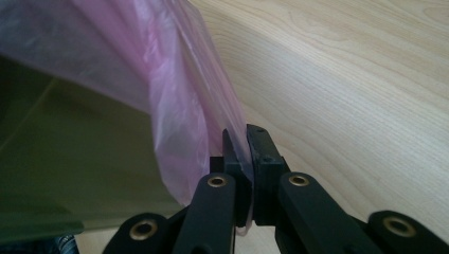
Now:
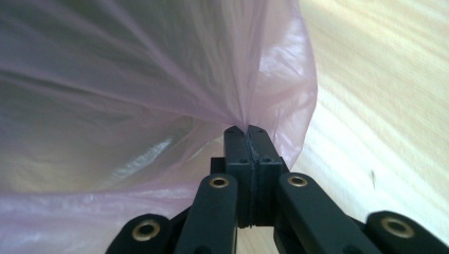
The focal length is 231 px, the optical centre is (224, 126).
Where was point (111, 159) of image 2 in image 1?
hidden
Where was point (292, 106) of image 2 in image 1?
hidden
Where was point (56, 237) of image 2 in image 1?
out of view
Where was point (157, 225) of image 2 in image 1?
on the gripper
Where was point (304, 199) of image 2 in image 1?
on the gripper
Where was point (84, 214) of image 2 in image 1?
out of view
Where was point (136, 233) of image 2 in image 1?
on the gripper
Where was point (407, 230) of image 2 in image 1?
on the gripper
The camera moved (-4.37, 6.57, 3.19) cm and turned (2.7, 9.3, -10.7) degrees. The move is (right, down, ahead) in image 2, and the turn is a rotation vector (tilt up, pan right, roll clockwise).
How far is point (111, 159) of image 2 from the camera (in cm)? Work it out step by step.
Match in image 1: hidden, so can't triangulate
Depth by eye: about 16.6 cm
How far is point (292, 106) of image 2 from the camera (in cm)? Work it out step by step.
Match in image 1: hidden, so can't triangulate
Depth by eye: about 17.3 cm
